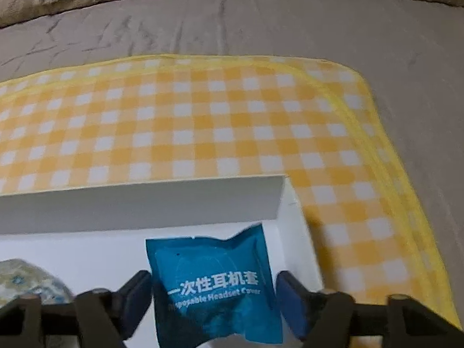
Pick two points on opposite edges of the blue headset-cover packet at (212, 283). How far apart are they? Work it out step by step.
True size ≈ 4.5 cm
Opposite edges: (206, 237), (220, 338)
Size in the image = √((220 - 206)² + (338 - 237)²) = 102 px
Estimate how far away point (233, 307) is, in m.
0.131
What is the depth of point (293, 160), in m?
0.295
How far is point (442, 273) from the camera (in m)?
0.218
